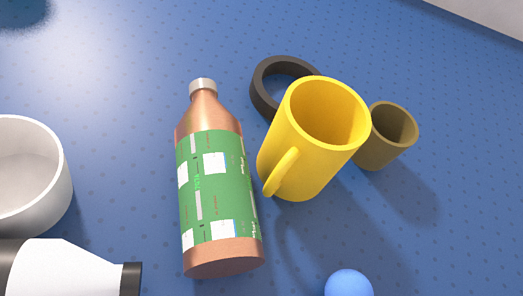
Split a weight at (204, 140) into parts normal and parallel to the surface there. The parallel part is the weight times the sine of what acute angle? 18°.
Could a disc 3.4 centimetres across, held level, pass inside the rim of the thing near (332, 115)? Yes.
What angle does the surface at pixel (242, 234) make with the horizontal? 19°.
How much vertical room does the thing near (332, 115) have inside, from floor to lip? 10.0 centimetres.
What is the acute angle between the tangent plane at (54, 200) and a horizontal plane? 87°.
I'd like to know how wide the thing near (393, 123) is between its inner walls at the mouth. 5.3 centimetres.
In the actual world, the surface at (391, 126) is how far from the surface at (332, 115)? 10.4 centimetres.
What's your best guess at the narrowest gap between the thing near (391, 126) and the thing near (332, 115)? 3.4 centimetres.
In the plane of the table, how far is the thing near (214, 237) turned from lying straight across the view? 80°.
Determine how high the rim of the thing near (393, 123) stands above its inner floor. 5.7 centimetres.
